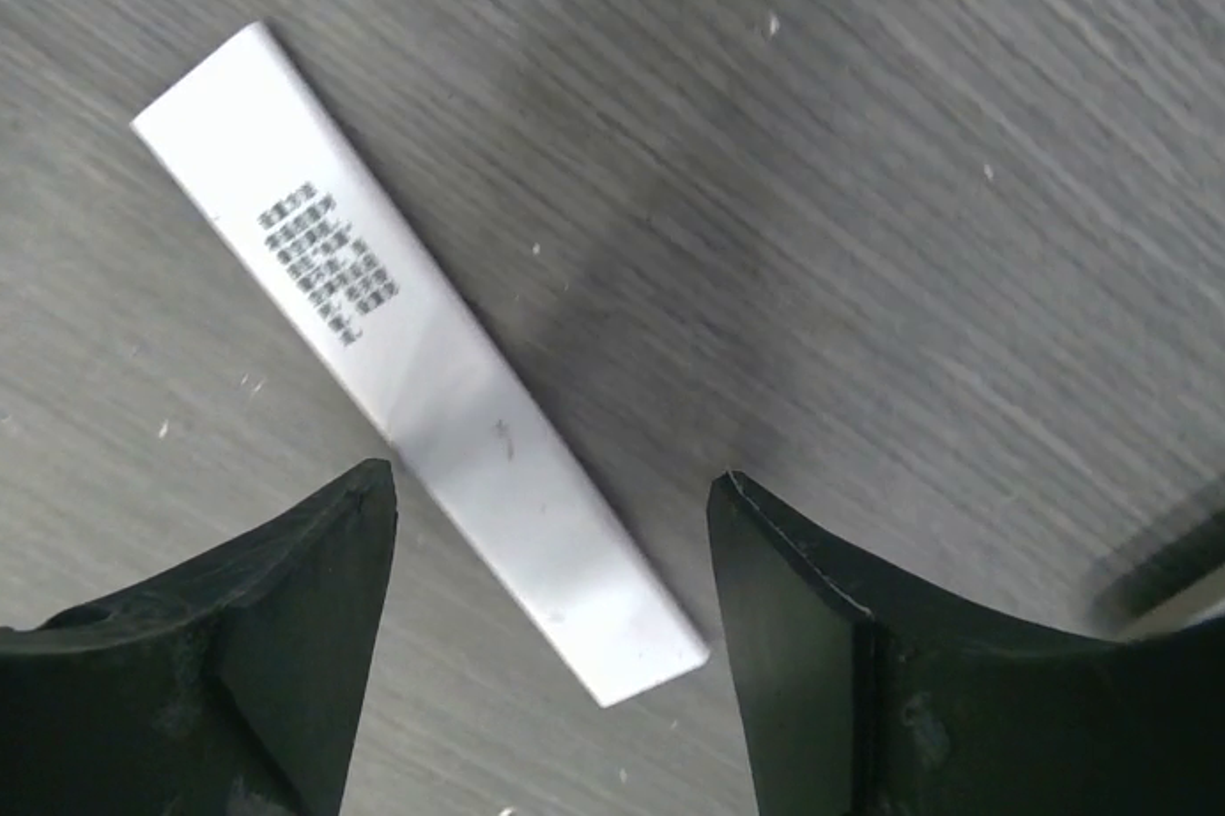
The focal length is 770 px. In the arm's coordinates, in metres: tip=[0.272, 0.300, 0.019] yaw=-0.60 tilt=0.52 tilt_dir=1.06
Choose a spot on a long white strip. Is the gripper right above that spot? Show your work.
Long white strip: pixel (239, 133)
Spot straight below the gripper: (551, 468)
Error right in the image ~ -0.052 m
Error up in the image ~ 0.064 m
Image right, in the arm's axes = (cos(yaw), sin(yaw)) = (cos(-0.60), sin(-0.60)) = (0.825, -0.565)
Image up, in the arm's axes = (-sin(yaw), cos(yaw)) = (0.565, 0.825)
Move = error right * image right + error up * image up = -0.052 * (0.825, -0.565) + 0.064 * (0.565, 0.825) = (-0.007, 0.082) m
Goal = tip + move = (0.272, 0.300) + (-0.007, 0.082) = (0.265, 0.382) m
Length of the move = sqrt((-0.007)**2 + 0.082**2) = 0.082 m
Lined up (within 0.02 m)? 0.082 >= 0.02, so no
